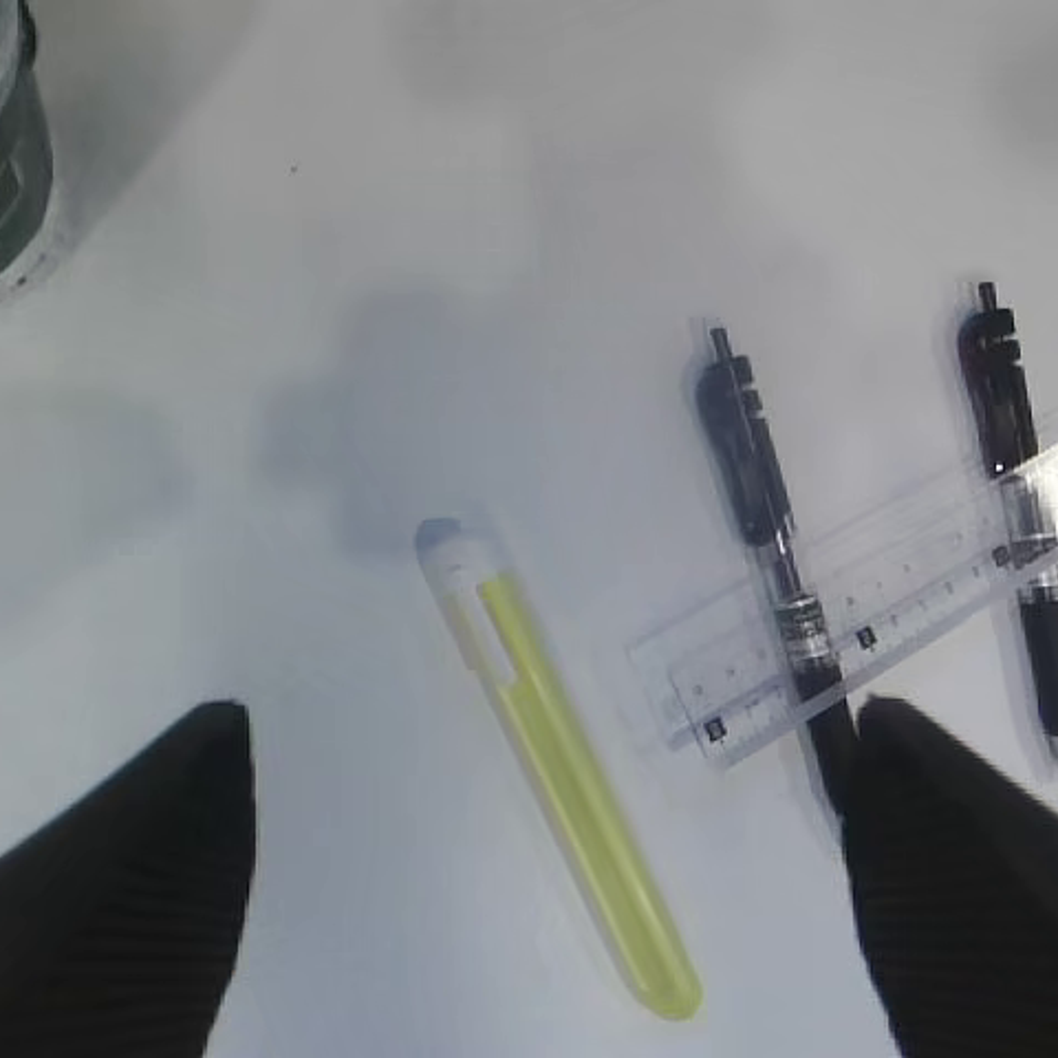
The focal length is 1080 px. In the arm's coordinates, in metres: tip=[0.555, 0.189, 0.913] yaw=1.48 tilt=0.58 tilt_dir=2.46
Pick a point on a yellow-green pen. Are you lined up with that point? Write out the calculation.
Yellow-green pen: at (560, 787)
Where the gripper would land: (342, 688)
Gap right in the picture ≈ 0.051 m
Gap up in the picture ≈ -0.023 m
Picture right, in the arm's axes = (cos(yaw), sin(yaw)) = (cos(1.48), sin(1.48)) = (0.091, 0.996)
Picture up, in the arm's axes = (-sin(yaw), cos(yaw)) = (-0.996, 0.091)
Move = gap right · picture right + gap up · picture up = 0.051 · (0.091, 0.996) + (-0.023) · (-0.996, 0.091) = (0.028, 0.049) m
Target = tip + move = (0.555, 0.189) + (0.028, 0.049) = (0.583, 0.238) m
Length of the move = √(0.028² + 0.049²) = 0.056 m
Lined up (within 0.02 m)? 0.056 ≥ 0.02, so no
